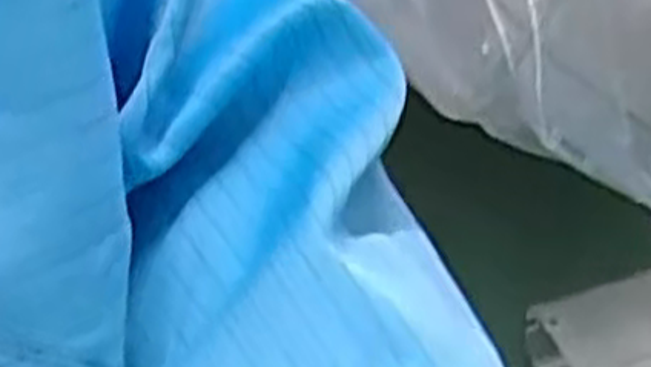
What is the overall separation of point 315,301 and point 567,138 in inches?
3.55

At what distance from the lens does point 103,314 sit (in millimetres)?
187

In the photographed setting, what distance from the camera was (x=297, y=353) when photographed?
195mm

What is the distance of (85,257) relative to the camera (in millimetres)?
183

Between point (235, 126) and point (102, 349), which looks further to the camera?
point (235, 126)

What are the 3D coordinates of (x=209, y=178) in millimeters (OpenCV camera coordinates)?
(-22, -1, 235)

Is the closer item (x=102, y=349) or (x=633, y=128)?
(x=102, y=349)

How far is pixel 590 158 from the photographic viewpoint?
0.262 m

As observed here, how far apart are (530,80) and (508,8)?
17mm

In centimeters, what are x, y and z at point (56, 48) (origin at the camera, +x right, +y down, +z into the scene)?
(-4.0, -2.0, 18.5)

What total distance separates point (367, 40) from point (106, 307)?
8.5cm

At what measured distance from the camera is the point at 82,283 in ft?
0.601

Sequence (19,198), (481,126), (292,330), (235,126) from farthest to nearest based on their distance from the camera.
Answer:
(481,126) > (235,126) > (292,330) > (19,198)

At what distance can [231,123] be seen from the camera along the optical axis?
23.3 cm

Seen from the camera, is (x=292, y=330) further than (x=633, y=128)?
No

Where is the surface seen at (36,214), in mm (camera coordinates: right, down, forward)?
(-41, 4, 177)

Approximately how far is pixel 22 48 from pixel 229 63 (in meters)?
0.057

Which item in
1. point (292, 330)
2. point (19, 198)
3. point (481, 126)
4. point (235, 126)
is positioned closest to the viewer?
point (19, 198)

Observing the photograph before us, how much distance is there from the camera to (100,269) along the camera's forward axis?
0.611 ft

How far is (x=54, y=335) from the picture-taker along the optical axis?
180mm

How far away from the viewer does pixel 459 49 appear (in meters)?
0.276
